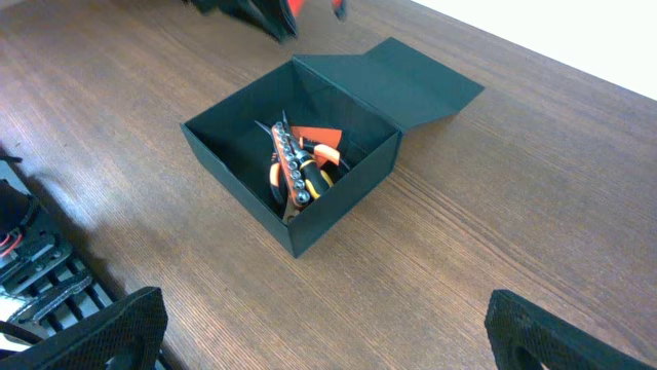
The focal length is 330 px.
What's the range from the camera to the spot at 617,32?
Along the camera's viewing axis, the spot at 617,32 is 52.0 cm out.
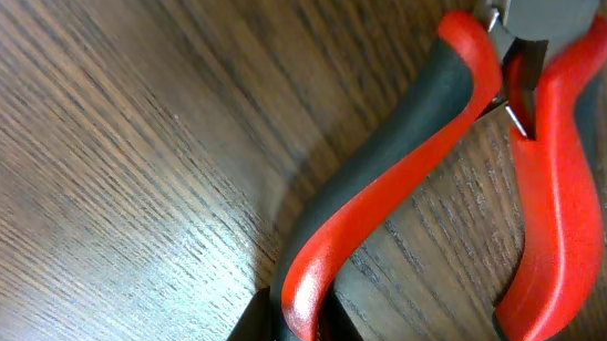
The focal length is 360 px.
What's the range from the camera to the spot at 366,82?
Along the camera's viewing axis, the spot at 366,82 is 6.8 cm out.
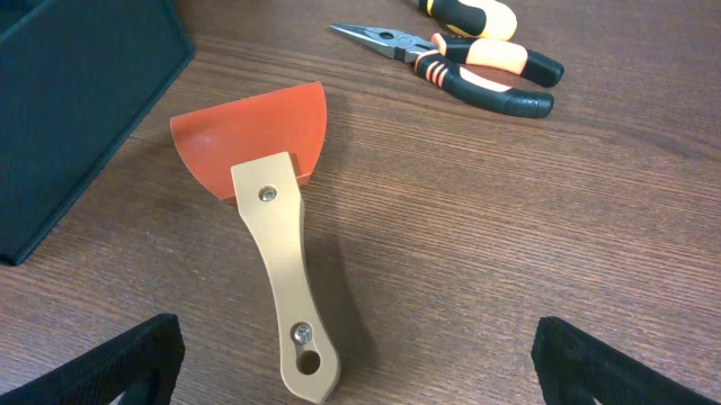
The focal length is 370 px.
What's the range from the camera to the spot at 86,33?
Along the camera's viewing axis, the spot at 86,33 is 17.8 cm out.
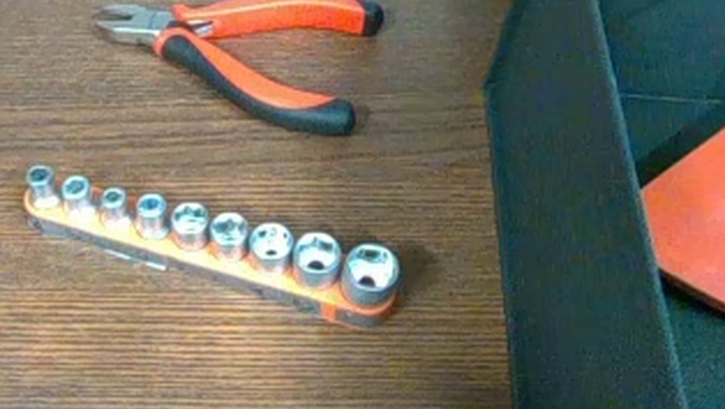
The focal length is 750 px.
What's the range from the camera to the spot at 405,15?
Along the camera's viewing axis, the spot at 405,15 is 31.8 cm out.
